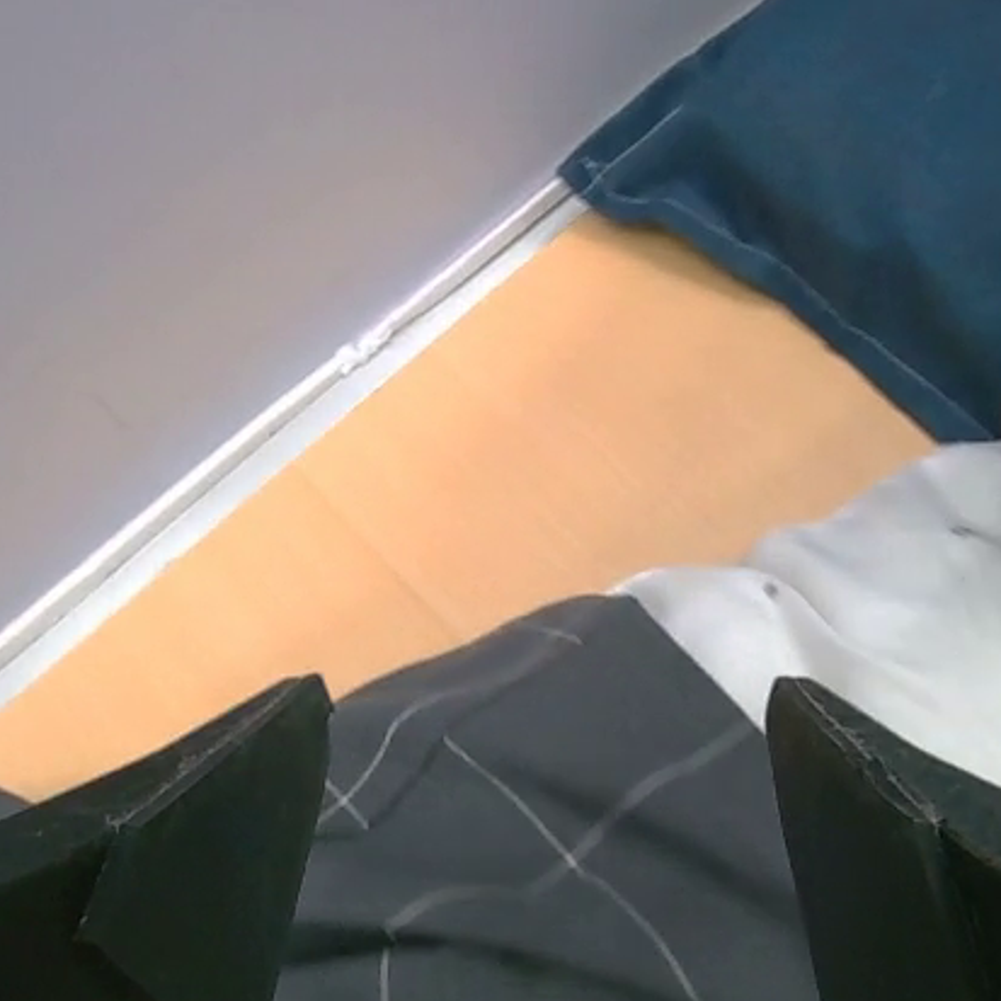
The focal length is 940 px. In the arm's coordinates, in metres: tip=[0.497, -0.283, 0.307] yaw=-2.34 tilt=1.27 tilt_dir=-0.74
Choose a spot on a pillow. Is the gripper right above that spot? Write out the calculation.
Pillow: at (919, 166)
Where the gripper would land: (594, 787)
Error right in the image ≈ 0.142 m
Error up in the image ≈ 0.283 m
Image right, in the arm's axes = (cos(yaw), sin(yaw)) = (cos(-2.34), sin(-2.34)) = (-0.696, -0.718)
Image up, in the arm's axes = (-sin(yaw), cos(yaw)) = (0.718, -0.696)
Move = error right * image right + error up * image up = 0.142 * (-0.696, -0.718) + 0.283 * (0.718, -0.696) = (0.104, -0.299) m
New position = tip + move = (0.497, -0.283) + (0.104, -0.299) = (0.601, -0.582) m
Length of the move = sqrt(0.104^2 + (-0.299)^2) = 0.317 m
Lined up (within 0.02 m)? 0.317 >= 0.02, so no
